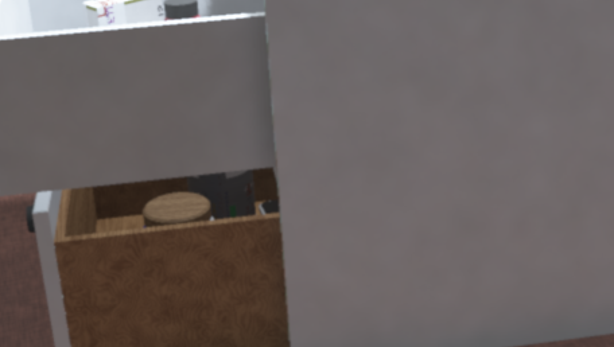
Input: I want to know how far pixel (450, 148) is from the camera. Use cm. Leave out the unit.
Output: 87.2
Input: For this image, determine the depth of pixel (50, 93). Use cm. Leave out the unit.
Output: 83.3
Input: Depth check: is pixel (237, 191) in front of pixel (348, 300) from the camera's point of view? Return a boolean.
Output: false
